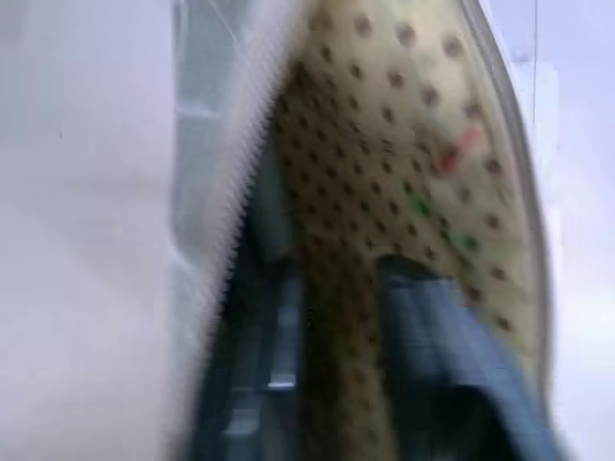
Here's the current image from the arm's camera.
Prompt: Which of these is closer to the viewer: point column 425, row 267 or point column 379, row 216?
Options: point column 425, row 267 | point column 379, row 216
Response: point column 425, row 267

Prompt: how far is point column 454, row 41 from point column 425, row 267 in real life
Options: 48 mm | 77 mm
Response: 48 mm

Prompt: Is point column 511, row 207 more distant from the camera than 100 mm?
Options: No | Yes
Response: No

Prompt: Okay, how far behind point column 512, row 125 does point column 381, row 222 sit?
Options: 4 mm | 32 mm | 15 mm | 8 mm
Response: 32 mm

